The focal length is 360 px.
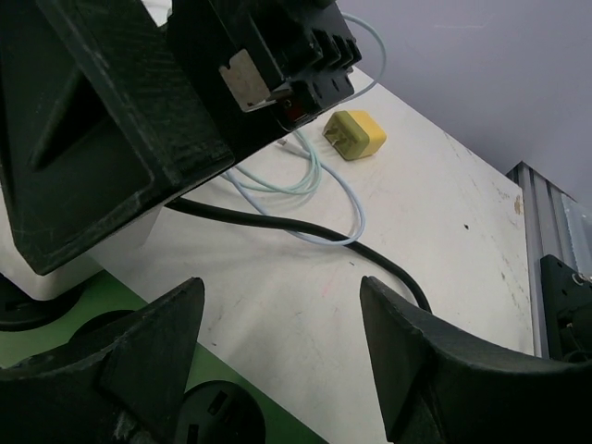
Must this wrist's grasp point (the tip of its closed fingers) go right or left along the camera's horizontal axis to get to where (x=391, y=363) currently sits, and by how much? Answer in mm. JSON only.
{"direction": "right", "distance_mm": 35}

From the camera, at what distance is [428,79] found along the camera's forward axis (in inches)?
19.43

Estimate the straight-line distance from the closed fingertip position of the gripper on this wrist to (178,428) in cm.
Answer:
6.3

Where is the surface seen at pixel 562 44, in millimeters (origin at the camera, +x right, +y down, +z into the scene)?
(306, -212, 419)

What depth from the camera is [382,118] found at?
41.5 cm

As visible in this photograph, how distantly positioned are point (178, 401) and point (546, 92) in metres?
0.535

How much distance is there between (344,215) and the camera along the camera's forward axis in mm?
280

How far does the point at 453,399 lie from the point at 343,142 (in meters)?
0.279

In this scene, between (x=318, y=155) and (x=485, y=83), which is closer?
(x=318, y=155)

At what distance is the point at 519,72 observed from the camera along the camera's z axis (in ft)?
1.477

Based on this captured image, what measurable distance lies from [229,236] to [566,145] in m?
0.489

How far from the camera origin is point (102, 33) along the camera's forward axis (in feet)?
0.174

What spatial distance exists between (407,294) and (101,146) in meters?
0.229

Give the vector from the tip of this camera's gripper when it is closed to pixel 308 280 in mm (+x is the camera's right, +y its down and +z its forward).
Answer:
(12, 11, 80)

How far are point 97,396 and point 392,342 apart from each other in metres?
0.075

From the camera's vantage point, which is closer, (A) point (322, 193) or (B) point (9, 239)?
(B) point (9, 239)

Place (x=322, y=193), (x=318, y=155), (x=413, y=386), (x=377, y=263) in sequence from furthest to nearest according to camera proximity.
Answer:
1. (x=318, y=155)
2. (x=322, y=193)
3. (x=377, y=263)
4. (x=413, y=386)

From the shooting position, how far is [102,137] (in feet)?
0.237

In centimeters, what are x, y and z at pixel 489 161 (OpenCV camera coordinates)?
(27.7, -9.4, 52.8)

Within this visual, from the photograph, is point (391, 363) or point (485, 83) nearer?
point (391, 363)

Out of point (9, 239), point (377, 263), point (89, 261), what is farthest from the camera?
point (377, 263)

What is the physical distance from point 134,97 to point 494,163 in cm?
56.9

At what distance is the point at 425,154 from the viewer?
0.409 meters

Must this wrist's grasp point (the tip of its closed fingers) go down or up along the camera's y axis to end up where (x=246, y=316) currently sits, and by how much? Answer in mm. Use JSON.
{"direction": "down", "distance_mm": 25}

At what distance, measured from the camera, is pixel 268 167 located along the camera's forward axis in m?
0.274

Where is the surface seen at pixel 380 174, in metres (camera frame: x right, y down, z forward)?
(0.074, -0.048, 0.340)

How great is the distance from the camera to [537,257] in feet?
1.222
